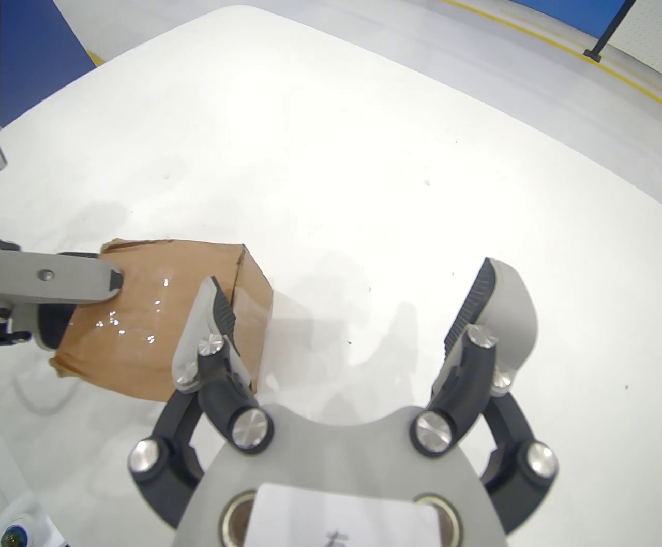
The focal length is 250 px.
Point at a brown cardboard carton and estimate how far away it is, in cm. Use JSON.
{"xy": [120, 344], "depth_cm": 11.3}
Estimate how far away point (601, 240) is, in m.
0.248
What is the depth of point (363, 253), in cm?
22.9
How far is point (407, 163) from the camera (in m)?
0.279
